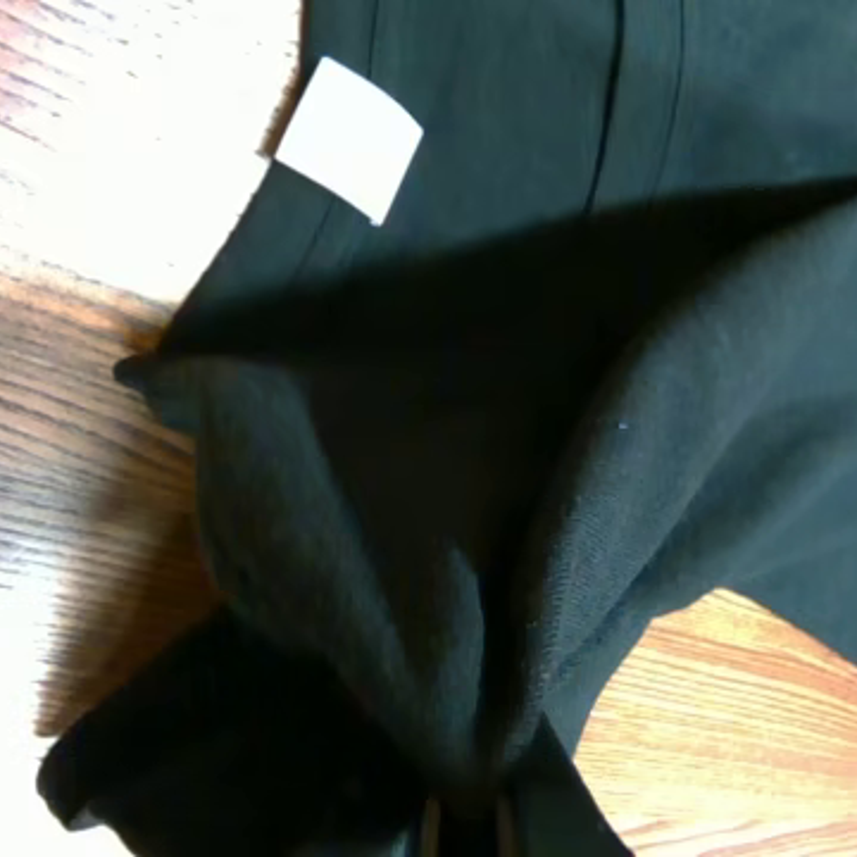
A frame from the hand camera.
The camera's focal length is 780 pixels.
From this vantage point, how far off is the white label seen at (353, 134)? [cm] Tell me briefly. Measured from the camera, the white label seen at (353, 134) is 18.9 cm away.
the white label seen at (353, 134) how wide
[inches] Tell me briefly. The physical width of the white label seen at (353, 134) comes out to 1.2 in.
